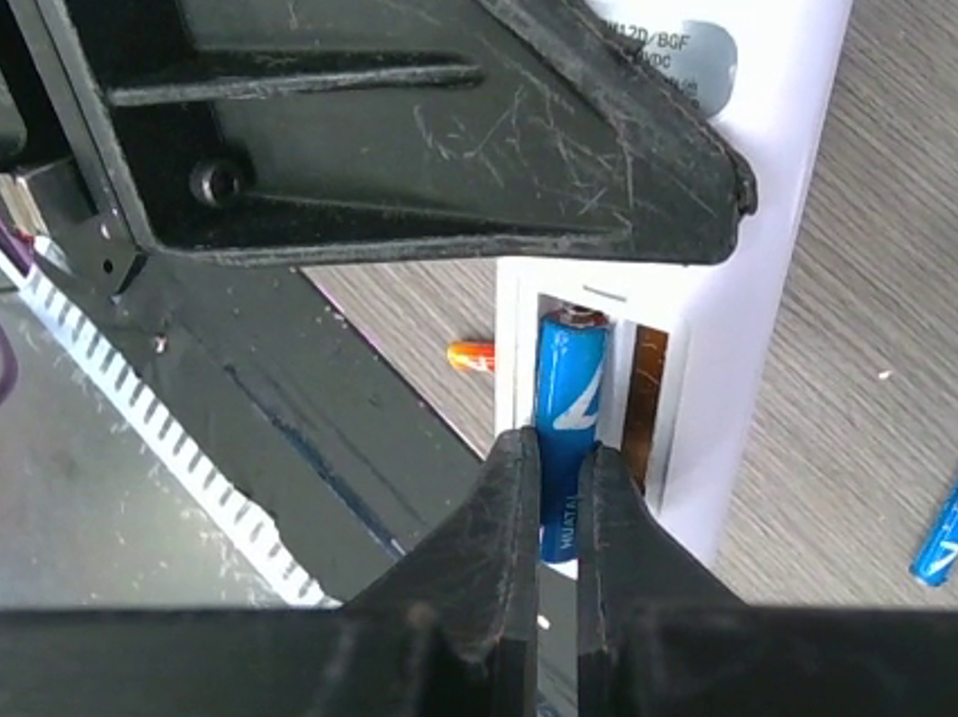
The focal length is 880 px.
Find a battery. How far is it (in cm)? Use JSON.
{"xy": [576, 387], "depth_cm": 13.7}
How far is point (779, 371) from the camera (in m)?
0.283
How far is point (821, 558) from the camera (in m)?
0.290
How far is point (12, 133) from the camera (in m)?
0.118
